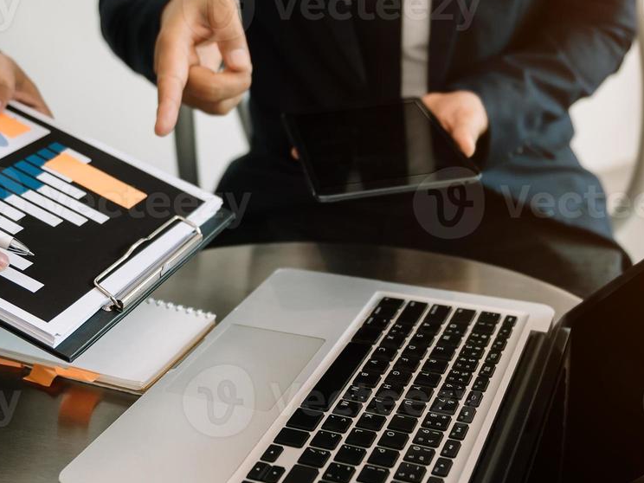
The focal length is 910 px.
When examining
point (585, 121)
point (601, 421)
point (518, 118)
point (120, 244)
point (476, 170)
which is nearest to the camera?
point (601, 421)

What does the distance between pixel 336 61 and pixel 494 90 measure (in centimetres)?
25

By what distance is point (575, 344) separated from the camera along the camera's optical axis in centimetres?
78

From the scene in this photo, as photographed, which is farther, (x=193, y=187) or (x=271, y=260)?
(x=271, y=260)

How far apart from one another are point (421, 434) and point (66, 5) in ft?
5.09

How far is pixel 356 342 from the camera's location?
2.66 feet

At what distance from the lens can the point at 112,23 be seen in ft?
4.20

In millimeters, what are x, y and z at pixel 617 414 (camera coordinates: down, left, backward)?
(115, -196, -617)

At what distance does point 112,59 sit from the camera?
204 cm

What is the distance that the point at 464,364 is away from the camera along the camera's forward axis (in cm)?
77

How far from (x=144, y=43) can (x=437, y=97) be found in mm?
395

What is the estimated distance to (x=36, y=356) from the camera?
804mm

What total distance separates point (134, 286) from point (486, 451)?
31 centimetres

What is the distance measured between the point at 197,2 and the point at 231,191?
377mm

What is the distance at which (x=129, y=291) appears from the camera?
29.4 inches

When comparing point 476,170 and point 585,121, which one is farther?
point 585,121

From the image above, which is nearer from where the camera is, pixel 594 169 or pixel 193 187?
pixel 193 187

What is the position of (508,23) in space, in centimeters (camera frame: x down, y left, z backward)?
(-31, -27, -131)

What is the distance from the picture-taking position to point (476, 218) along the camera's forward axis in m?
1.24

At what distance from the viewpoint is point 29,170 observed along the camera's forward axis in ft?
2.74

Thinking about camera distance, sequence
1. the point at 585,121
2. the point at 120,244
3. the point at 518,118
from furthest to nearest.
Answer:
the point at 585,121
the point at 518,118
the point at 120,244

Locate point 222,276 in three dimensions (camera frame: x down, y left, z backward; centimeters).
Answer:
(4, 11, -101)

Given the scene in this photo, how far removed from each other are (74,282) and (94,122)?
4.65ft
